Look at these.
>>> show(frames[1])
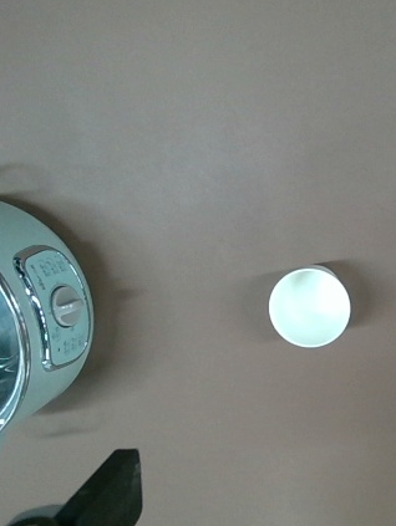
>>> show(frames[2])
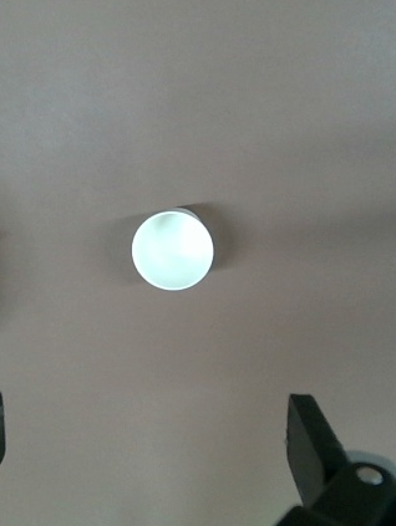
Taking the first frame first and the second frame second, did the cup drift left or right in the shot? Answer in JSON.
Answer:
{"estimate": "left"}
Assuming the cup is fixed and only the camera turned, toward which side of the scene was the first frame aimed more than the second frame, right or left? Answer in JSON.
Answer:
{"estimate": "left"}
